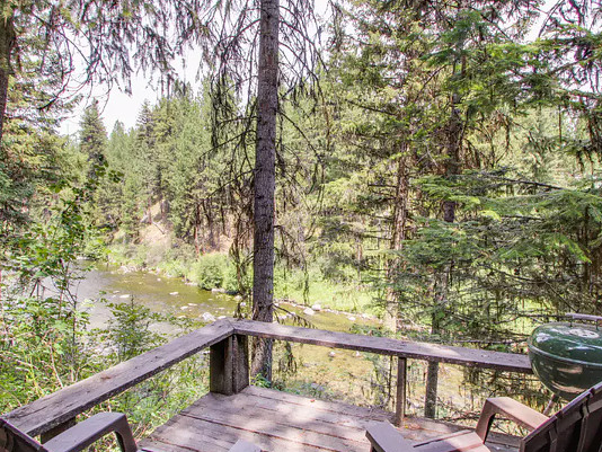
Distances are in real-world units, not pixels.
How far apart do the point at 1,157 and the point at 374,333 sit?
7905 mm

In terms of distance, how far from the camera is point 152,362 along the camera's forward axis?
81.3 inches

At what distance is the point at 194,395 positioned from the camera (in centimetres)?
399

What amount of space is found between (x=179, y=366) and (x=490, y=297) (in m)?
4.48

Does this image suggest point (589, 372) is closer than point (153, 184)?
Yes

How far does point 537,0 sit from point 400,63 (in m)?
2.49

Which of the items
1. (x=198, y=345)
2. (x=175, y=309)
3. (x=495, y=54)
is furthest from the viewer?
(x=175, y=309)

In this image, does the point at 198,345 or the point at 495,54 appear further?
the point at 495,54

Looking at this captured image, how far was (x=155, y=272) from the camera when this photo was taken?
20855 mm

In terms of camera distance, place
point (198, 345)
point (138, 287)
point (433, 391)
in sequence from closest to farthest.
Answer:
point (198, 345) < point (433, 391) < point (138, 287)

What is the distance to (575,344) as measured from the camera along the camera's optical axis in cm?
139

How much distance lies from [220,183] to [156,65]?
63.4 inches

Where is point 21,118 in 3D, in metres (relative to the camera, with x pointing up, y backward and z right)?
(2.42, -8.31, -6.34)

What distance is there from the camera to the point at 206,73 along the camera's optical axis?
4.41 metres

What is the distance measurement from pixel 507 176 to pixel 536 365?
179 inches

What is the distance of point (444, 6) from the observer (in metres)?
5.83

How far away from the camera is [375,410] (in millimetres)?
2496

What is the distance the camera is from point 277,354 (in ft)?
17.5

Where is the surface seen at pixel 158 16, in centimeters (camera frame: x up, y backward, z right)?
(236, -409, -160)

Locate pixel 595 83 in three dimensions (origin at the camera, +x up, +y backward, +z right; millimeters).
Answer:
(1484, -3566, 3100)

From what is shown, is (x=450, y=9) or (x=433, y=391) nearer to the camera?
(x=433, y=391)

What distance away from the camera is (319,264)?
27.2ft

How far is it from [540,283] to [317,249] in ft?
14.2
